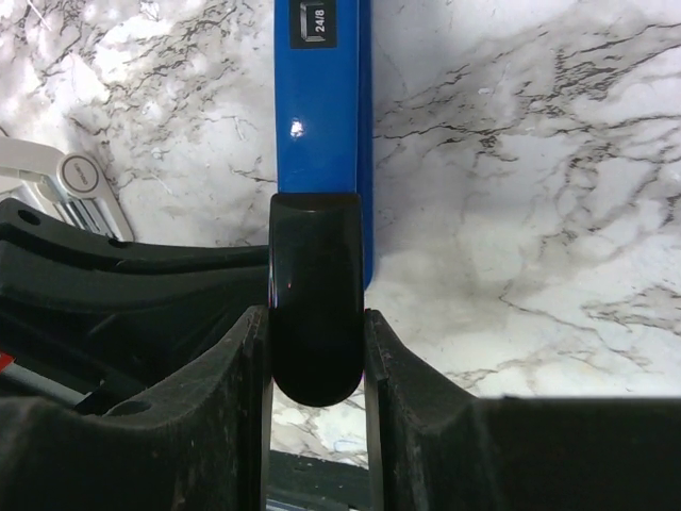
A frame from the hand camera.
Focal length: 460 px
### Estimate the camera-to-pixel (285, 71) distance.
5.1 in

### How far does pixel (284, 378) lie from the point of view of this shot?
5.2 in

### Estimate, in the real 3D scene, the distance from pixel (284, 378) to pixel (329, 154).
2.6 in

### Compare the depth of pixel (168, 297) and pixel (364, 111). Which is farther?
Pixel (168, 297)

